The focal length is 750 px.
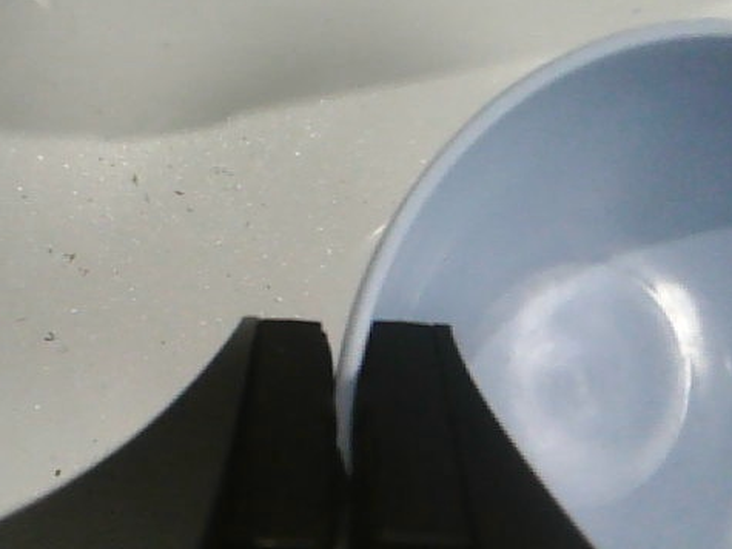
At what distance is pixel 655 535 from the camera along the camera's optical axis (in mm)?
172

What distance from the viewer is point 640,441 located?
0.176 metres

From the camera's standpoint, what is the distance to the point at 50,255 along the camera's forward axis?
0.222 meters

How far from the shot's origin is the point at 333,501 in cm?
8.0

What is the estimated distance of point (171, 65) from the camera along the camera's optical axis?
8.94 inches

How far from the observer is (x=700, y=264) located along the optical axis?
0.171 m

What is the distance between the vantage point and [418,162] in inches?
9.14

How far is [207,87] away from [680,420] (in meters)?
0.158

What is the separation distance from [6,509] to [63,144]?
10.6cm

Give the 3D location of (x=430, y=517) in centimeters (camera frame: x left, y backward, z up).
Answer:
(-0.6, -7.8, -2.4)

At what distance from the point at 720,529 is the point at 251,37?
0.179 meters

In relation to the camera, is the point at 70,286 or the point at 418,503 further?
the point at 70,286

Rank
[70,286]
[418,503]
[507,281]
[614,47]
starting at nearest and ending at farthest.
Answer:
[418,503]
[614,47]
[507,281]
[70,286]

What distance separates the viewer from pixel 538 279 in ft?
0.556

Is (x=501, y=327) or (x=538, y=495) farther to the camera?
(x=501, y=327)

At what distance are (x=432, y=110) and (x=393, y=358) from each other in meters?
0.142

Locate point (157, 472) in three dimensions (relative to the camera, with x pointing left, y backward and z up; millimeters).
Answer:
(21, -78, -20)

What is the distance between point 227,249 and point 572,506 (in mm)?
117

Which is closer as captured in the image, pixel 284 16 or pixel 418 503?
pixel 418 503

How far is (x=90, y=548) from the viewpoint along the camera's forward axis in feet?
0.217

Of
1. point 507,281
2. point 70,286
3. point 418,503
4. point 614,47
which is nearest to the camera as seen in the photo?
point 418,503

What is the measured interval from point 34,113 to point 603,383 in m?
0.176

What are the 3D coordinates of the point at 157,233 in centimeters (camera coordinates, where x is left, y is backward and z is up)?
(6.2, -22.5, 1.2)
